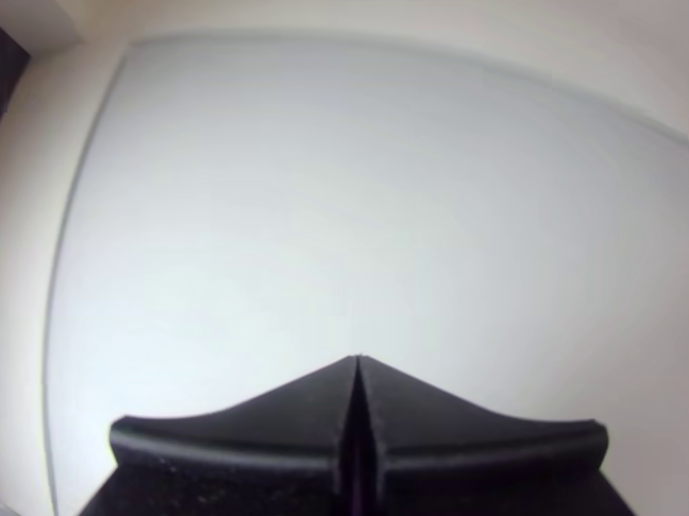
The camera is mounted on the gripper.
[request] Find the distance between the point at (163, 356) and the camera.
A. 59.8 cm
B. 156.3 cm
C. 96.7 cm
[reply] A.
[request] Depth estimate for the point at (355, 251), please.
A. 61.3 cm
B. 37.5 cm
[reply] A.
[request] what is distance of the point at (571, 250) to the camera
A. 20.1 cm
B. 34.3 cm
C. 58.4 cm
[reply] C.
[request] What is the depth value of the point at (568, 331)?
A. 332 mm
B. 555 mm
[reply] B.
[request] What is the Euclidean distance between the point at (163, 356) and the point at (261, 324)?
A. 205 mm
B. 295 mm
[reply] A.
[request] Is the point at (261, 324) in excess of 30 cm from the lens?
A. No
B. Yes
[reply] B.
